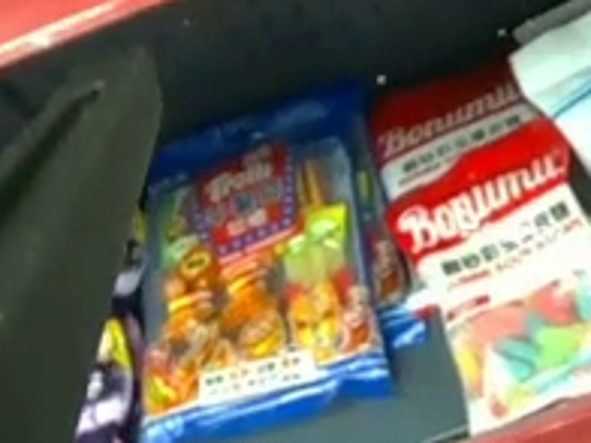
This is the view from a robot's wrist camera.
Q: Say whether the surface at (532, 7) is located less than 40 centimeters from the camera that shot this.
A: Nope.
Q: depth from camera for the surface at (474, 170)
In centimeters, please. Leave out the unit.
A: 62.6
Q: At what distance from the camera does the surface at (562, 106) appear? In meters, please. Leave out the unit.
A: 0.613
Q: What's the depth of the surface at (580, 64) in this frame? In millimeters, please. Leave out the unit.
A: 618
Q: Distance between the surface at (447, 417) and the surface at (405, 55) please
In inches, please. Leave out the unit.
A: 11.0
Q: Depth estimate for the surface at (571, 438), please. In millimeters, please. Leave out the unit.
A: 574
